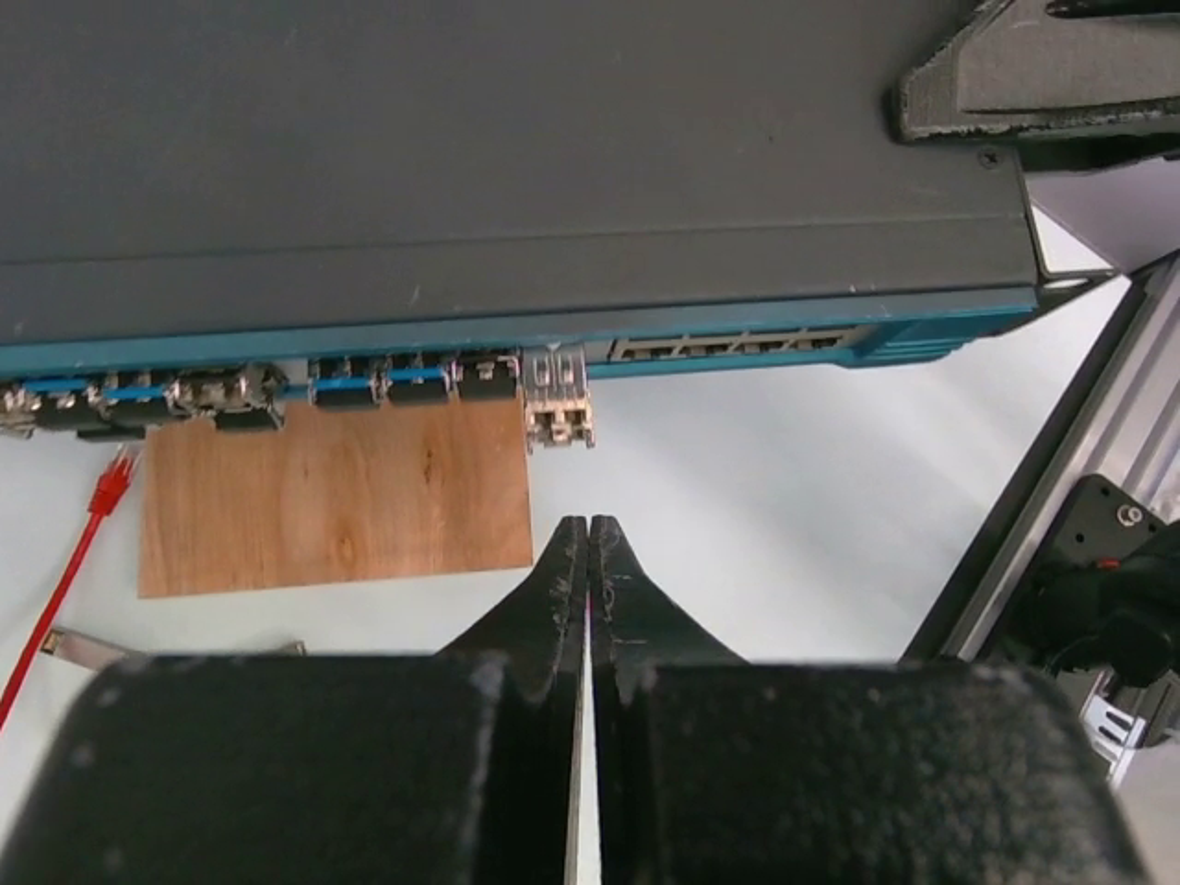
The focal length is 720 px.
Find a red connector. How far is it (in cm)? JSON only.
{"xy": [111, 483], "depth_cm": 41.2}
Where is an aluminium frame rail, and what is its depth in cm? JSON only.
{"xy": [1070, 463], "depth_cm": 50.1}
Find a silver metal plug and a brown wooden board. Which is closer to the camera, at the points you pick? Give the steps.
Silver metal plug: at (557, 399), depth ≈ 15.0 cm
Brown wooden board: at (334, 500), depth ≈ 42.2 cm
Compare the depths: 15.0 < 42.2
Closer: silver metal plug
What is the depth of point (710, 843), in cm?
3.0
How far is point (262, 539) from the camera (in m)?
0.41
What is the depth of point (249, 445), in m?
0.42
